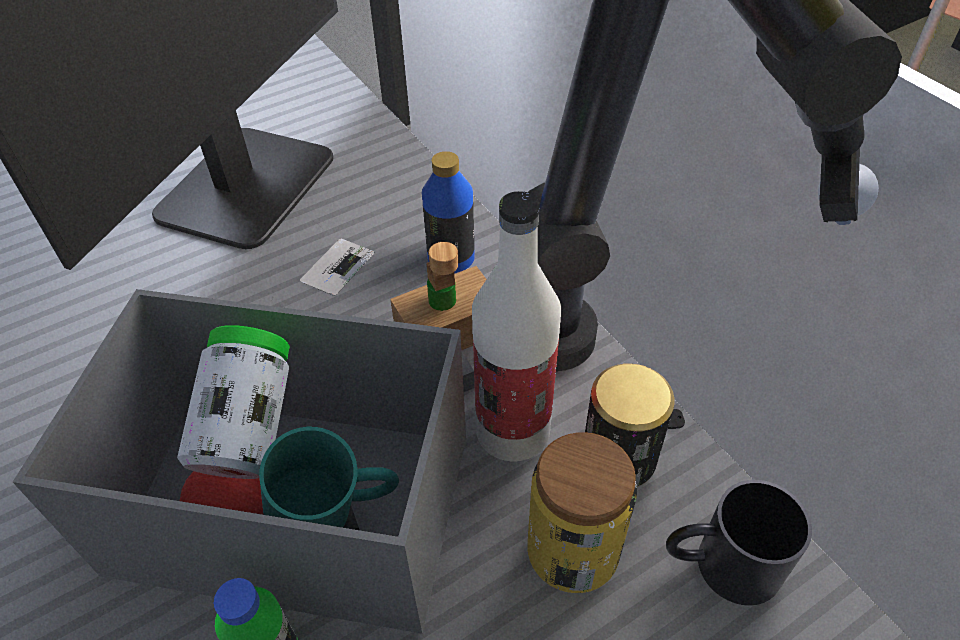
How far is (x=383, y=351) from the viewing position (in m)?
0.704

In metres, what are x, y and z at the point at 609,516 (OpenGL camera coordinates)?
(0.098, -0.149, -0.590)

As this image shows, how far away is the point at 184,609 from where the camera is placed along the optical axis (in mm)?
687

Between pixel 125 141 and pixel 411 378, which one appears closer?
pixel 411 378

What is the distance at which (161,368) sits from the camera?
2.486ft

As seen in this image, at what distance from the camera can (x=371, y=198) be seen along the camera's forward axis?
1051 mm

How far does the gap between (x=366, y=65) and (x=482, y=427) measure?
2394 millimetres

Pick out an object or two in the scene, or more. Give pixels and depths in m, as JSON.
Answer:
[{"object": "bottle", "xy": [515, 339], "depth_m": 0.639}, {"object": "cylinder", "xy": [443, 258], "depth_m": 0.794}]

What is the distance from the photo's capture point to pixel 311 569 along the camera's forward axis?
0.605 meters

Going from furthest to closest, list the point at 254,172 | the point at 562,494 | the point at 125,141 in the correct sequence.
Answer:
1. the point at 254,172
2. the point at 125,141
3. the point at 562,494

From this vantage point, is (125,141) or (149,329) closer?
(149,329)

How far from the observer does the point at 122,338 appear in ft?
2.254

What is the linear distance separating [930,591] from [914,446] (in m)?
0.228

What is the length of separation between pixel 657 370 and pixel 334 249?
0.659 m

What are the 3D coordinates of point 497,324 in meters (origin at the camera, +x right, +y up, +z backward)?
(0.014, -0.004, -0.638)

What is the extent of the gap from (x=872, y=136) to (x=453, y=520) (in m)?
0.580

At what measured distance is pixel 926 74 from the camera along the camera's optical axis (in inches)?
109.30

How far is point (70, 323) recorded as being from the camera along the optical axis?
2.989ft
